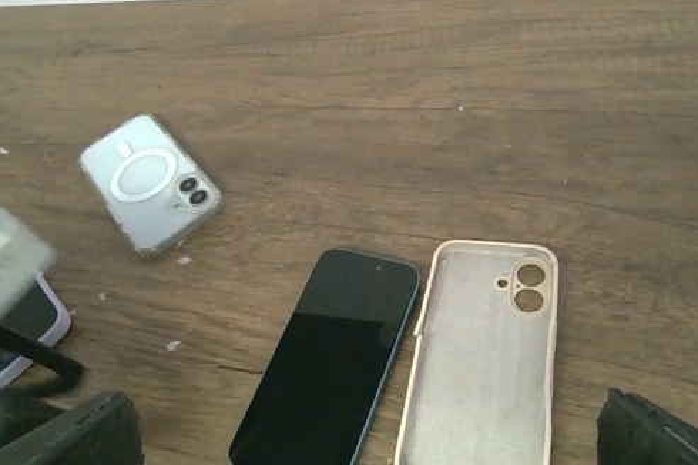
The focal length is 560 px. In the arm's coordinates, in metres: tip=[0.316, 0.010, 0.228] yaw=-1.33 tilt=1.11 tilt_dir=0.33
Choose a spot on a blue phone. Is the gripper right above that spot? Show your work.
Blue phone: at (308, 418)
Spot straight below the gripper: below the image
Gap right in the image ≈ -0.070 m
Gap up in the image ≈ 0.075 m
Image right, in the arm's axes = (cos(yaw), sin(yaw)) = (cos(-1.33), sin(-1.33)) = (0.238, -0.971)
Image up, in the arm's axes = (-sin(yaw), cos(yaw)) = (0.971, 0.238)
Move = gap right × image right + gap up × image up = -0.070 × (0.238, -0.971) + 0.075 × (0.971, 0.238) = (0.056, 0.086) m
Goal = tip + move = (0.316, 0.010) + (0.056, 0.086) = (0.372, 0.096) m
Distance to move = √(0.056² + 0.086²) = 0.103 m
Lined up (within 0.02 m)? 0.103 ≥ 0.02, so no
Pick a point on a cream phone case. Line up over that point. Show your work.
Cream phone case: at (472, 450)
Spot straight below the gripper: below the image
Gap right in the image ≈ 0.019 m
Gap up in the image ≈ 0.055 m
Image right, in the arm's axes = (cos(yaw), sin(yaw)) = (cos(-1.33), sin(-1.33)) = (0.238, -0.971)
Image up, in the arm's axes = (-sin(yaw), cos(yaw)) = (0.971, 0.238)
Move = gap right × image right + gap up × image up = 0.019 × (0.238, -0.971) + 0.055 × (0.971, 0.238) = (0.058, -0.005) m
Goal = tip + move = (0.316, 0.010) + (0.058, -0.005) = (0.374, 0.005) m
Distance to move = √(0.058² + (-0.005)²) = 0.058 m
Lined up already (within 0.02 m)? 0.058 ≥ 0.02, so no
